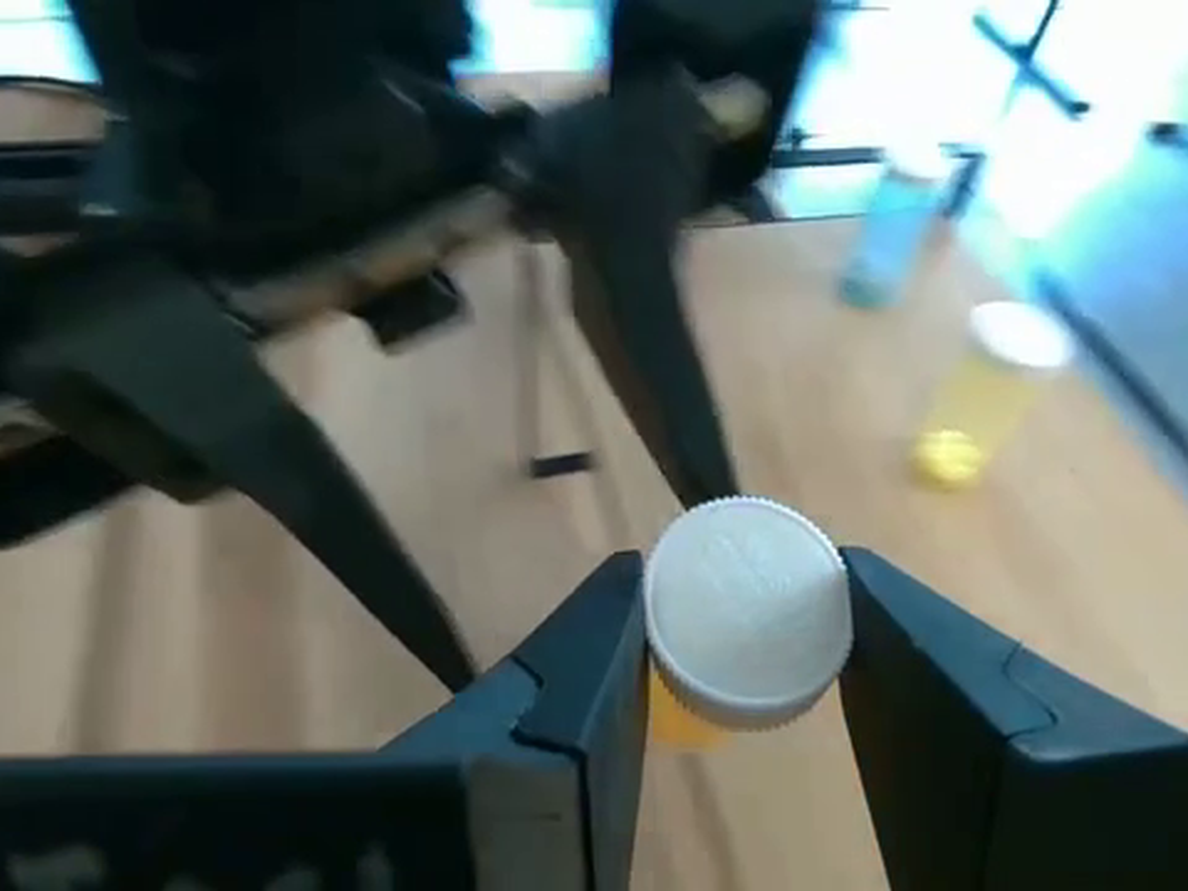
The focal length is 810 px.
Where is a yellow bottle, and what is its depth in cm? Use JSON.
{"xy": [1018, 337], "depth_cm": 22.9}
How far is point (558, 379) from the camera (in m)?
0.480
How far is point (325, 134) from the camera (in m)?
0.137
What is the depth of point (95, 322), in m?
0.120
